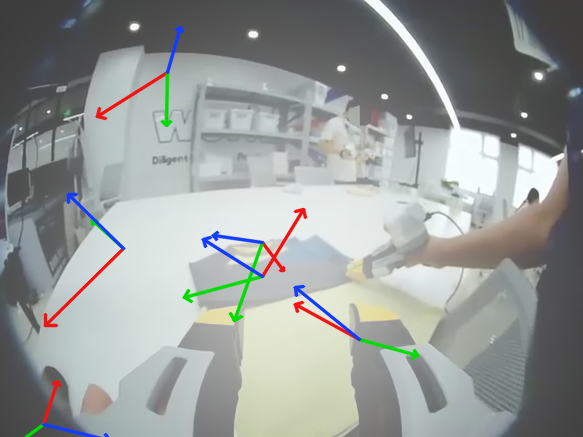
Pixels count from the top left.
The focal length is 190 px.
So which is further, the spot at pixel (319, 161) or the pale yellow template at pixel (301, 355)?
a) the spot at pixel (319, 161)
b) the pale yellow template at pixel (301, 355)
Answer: a
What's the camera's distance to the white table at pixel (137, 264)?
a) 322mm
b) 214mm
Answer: a
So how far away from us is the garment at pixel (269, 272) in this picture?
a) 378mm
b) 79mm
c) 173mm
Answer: a
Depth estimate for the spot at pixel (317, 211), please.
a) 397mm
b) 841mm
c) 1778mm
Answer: b
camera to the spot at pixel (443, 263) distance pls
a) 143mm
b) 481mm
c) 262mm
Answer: c
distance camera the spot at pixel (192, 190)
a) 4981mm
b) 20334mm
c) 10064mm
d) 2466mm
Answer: d
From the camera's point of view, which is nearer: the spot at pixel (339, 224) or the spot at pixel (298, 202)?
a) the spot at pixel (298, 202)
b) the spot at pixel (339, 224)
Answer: b
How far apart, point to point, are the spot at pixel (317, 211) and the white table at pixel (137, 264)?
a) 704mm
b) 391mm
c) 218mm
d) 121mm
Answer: a
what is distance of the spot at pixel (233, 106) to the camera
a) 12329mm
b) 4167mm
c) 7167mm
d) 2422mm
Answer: d
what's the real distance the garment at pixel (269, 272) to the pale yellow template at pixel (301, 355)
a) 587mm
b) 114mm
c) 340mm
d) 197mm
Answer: d
